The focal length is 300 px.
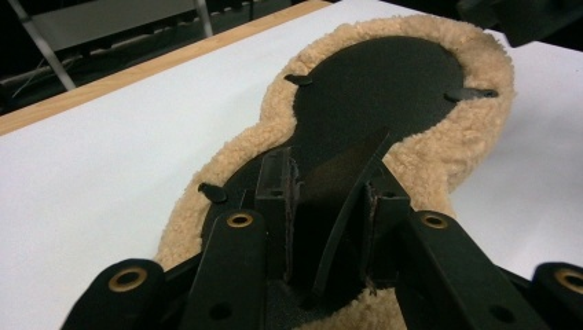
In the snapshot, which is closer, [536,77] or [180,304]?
[180,304]

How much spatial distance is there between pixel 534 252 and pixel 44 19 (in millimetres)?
1780

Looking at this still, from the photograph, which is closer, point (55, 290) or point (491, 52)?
point (491, 52)

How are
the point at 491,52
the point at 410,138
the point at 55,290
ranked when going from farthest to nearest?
1. the point at 55,290
2. the point at 491,52
3. the point at 410,138

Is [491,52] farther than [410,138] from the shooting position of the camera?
Yes

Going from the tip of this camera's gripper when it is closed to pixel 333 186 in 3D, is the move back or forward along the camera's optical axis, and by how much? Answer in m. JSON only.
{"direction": "back", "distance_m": 0.028}

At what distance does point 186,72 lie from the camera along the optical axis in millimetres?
365

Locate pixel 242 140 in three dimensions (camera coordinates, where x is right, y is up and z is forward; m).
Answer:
(-0.027, 0.013, 0.165)

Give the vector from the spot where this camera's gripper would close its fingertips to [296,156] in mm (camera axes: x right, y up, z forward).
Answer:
(-7, 12, 38)

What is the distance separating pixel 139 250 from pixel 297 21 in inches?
15.79

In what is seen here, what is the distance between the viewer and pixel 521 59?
341 mm

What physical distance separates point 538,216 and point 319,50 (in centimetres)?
18.3

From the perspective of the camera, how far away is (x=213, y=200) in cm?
14.0

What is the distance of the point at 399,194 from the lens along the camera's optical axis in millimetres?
74

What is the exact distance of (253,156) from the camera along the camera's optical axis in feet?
0.54

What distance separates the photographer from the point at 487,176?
0.22 m

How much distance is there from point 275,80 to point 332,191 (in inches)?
5.06

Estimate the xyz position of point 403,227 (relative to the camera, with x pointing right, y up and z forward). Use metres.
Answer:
(0.027, -0.015, 0.072)

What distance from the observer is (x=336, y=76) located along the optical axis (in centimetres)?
18.5

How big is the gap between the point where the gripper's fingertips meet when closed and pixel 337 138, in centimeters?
4.5

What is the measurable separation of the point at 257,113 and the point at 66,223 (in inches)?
7.07

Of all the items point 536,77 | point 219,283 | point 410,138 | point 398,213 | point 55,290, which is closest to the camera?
point 219,283

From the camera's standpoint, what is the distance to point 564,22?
0.13 metres

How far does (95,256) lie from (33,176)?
4.62 inches

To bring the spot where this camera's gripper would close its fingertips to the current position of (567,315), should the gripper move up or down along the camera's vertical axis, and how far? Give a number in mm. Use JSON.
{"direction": "down", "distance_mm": 19}

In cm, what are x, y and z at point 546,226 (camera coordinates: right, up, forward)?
(16.6, -4.0, 19.2)

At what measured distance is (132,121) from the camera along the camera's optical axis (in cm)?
29.8
